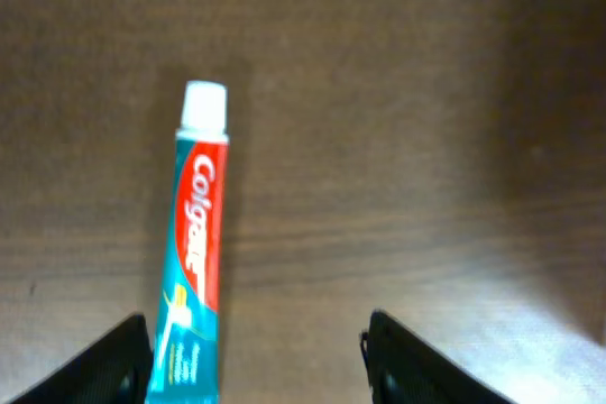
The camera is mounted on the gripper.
Question: Sideways adjustment for the Colgate toothpaste tube?
Answer: 32 mm left

Question: how much further does the gripper need to advance to be level with the Colgate toothpaste tube
Answer: 38 mm

